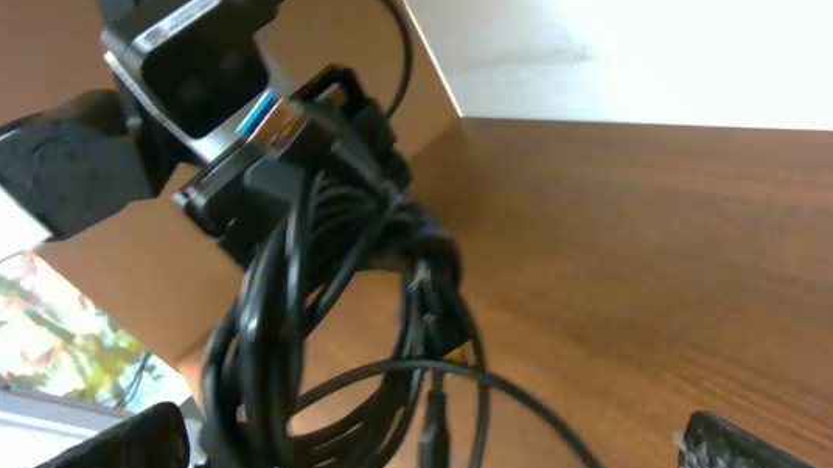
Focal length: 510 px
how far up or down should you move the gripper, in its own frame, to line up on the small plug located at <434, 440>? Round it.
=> The up/down offset of the small plug located at <434, 440> from the tool axis, in the tool frame, is 10 centimeters down.
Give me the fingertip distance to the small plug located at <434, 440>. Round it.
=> The straight-line distance between the gripper tips and the small plug located at <434, 440> is 13 centimeters.
